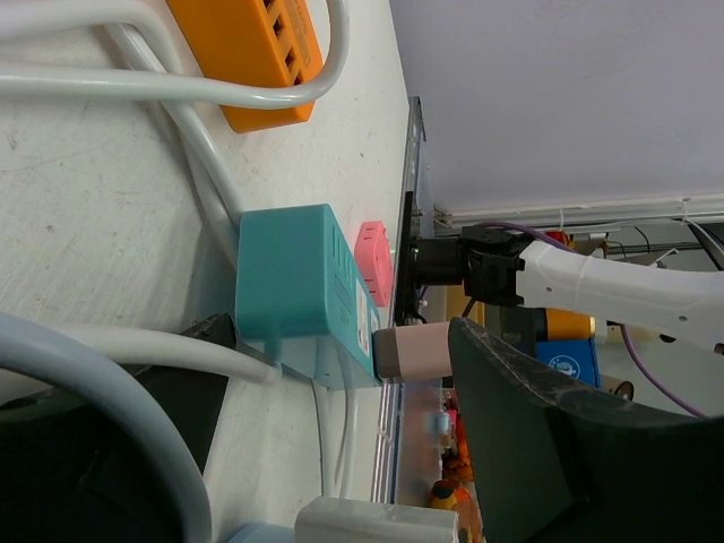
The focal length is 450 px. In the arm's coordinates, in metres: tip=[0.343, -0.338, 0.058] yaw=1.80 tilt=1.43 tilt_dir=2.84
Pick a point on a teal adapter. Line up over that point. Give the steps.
Teal adapter: at (306, 306)
Spot straight below the gripper: (336, 326)
Offset right in the picture ~ -0.013 m
Offset up in the picture ~ 0.006 m
Picture right, in the arm's axes = (cos(yaw), sin(yaw)) = (cos(1.80), sin(1.80)) = (-0.227, 0.974)
Picture up, in the arm's axes = (-sin(yaw), cos(yaw)) = (-0.974, -0.227)
Move = offset right * picture right + offset up * picture up = -0.013 * (-0.227, 0.974) + 0.006 * (-0.974, -0.227) = (-0.003, -0.014) m
Target = tip + move = (0.343, -0.338) + (-0.003, -0.014) = (0.340, -0.352) m
Distance to move = sqrt((-0.003)**2 + (-0.014)**2) = 0.014 m
Lined up before the move (within 0.02 m)? 0.014 < 0.02, so yes
